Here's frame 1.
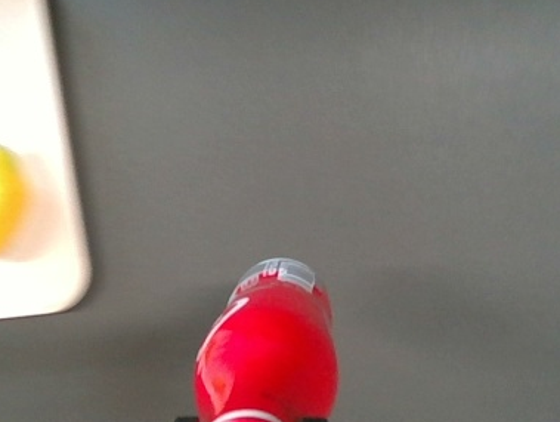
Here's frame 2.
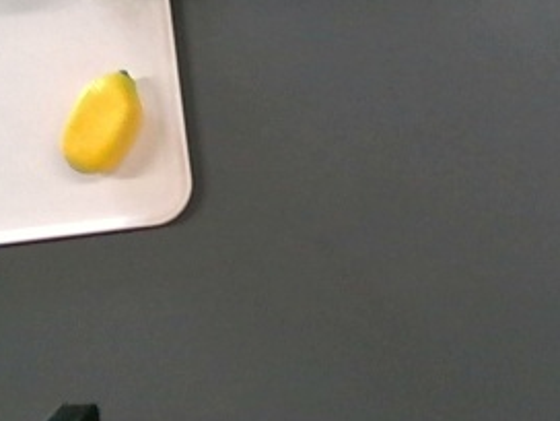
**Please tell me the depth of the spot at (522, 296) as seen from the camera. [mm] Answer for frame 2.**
648 mm

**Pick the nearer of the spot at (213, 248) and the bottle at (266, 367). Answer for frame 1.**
The bottle at (266, 367)

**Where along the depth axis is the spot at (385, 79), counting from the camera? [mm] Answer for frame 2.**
649 mm

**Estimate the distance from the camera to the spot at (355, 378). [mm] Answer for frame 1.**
427 mm

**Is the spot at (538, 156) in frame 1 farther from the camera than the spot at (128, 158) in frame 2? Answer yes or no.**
No

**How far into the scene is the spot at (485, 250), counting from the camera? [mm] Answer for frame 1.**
420 mm

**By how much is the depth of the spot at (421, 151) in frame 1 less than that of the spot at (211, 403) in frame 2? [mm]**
263 mm

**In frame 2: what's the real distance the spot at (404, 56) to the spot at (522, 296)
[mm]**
222 mm

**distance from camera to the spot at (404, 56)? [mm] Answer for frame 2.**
647 mm

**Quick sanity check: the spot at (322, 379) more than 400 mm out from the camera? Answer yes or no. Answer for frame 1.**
No

